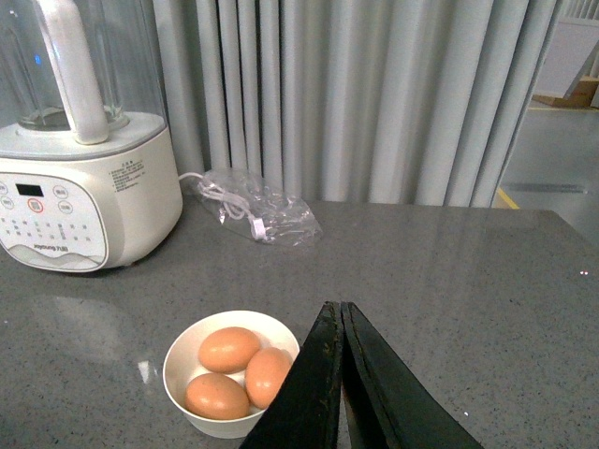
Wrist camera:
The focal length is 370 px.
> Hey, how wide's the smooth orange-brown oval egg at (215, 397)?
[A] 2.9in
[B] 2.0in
[B]
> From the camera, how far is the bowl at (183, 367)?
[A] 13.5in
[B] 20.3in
[A]
